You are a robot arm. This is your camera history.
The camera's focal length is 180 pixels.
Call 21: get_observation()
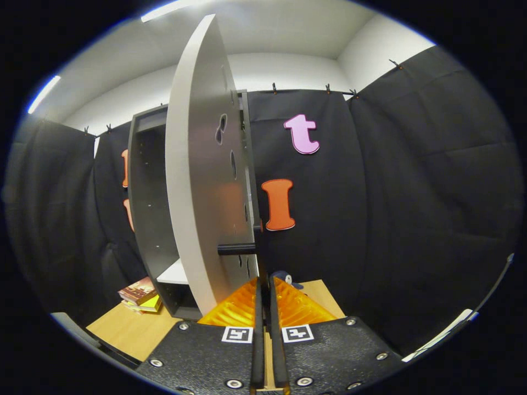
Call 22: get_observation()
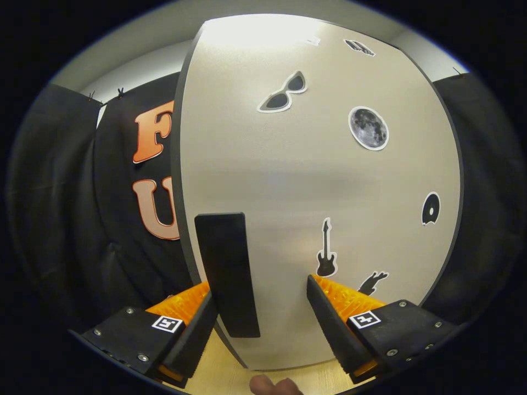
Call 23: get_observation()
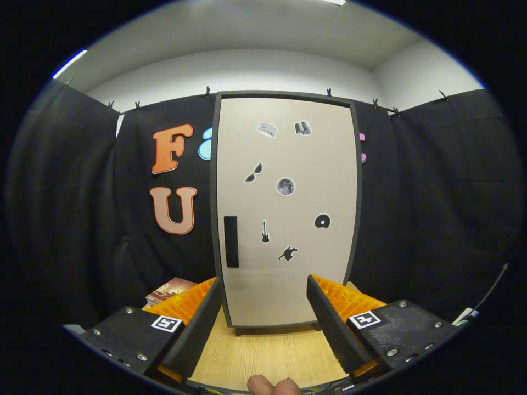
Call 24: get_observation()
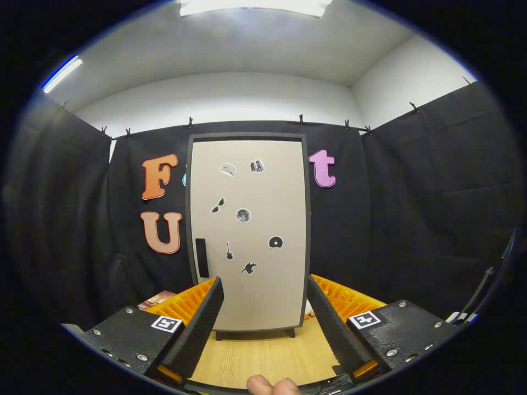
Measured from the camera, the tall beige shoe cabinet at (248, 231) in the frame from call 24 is 531 millimeters away.
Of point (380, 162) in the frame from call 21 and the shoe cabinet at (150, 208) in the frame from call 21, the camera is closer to the shoe cabinet at (150, 208) in the frame from call 21.
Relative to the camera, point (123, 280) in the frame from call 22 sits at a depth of 600 millimeters.
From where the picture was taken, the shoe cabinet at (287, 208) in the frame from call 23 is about 426 millimeters away.
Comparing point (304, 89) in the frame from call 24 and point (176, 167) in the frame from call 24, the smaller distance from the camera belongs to point (176, 167) in the frame from call 24.
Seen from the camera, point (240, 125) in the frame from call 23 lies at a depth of 416 millimeters.
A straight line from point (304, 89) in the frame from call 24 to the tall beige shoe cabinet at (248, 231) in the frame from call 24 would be 1816 millimeters long.
